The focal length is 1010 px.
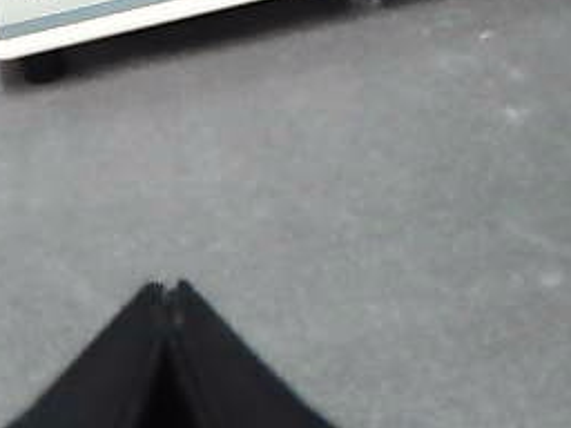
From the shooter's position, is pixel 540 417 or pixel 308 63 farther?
pixel 308 63

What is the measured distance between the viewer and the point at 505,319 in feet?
0.924

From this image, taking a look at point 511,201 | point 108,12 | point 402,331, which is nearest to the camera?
point 402,331

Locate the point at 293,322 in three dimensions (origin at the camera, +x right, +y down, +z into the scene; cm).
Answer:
(0.2, 3.0, 28.9)

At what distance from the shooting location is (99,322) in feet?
0.972

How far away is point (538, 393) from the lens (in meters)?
0.262

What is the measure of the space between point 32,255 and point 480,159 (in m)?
0.148

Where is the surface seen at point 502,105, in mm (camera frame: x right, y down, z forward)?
(74, -37, 355)

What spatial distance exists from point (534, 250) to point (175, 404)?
0.206m

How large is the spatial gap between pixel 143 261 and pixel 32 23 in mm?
117

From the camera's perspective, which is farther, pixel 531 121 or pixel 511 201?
pixel 531 121

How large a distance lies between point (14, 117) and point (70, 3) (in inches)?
2.04

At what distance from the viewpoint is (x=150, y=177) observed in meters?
0.348

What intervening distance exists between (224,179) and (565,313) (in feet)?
0.383

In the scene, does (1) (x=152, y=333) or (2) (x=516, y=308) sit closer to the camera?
(1) (x=152, y=333)

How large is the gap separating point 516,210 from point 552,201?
0.011 meters

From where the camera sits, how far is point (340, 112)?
1.194ft

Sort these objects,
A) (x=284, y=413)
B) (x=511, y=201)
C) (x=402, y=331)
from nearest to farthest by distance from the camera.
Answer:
(x=284, y=413) → (x=402, y=331) → (x=511, y=201)

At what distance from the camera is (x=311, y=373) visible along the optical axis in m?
0.274

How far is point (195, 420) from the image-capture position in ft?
0.322

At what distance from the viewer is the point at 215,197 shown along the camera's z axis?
335 millimetres

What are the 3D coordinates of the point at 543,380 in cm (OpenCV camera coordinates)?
(6.3, 4.0, 26.5)

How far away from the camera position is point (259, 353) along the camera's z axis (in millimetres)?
281
